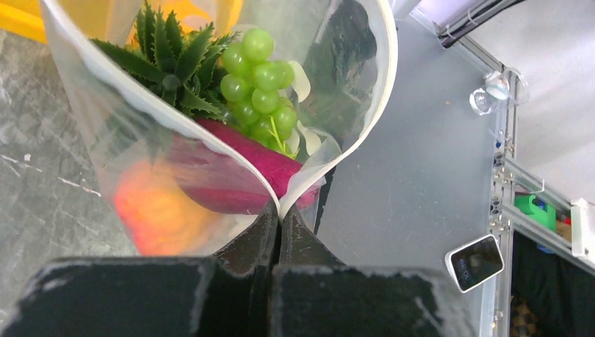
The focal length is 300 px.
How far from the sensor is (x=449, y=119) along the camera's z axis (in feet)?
2.21

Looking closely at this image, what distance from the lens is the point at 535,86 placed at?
1043mm

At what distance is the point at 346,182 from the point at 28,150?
1.411ft

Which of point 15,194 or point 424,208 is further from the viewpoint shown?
point 424,208

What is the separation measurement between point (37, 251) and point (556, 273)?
1.11 meters

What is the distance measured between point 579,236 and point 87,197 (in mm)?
1007

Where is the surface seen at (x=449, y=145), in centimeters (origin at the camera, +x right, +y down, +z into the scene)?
(33.1, -5.4, 65.3)

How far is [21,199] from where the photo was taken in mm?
330

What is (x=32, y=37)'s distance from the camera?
35.9cm

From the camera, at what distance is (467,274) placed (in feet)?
1.88

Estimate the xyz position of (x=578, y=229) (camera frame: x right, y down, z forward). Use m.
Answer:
(0.686, 0.143, 0.729)

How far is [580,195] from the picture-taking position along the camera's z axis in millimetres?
1657

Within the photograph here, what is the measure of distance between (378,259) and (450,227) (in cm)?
19.3

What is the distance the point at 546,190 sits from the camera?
2.414 ft

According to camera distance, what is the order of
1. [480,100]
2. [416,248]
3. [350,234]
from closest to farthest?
[350,234] < [416,248] < [480,100]

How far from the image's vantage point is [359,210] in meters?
0.51

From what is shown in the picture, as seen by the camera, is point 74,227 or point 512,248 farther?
point 512,248
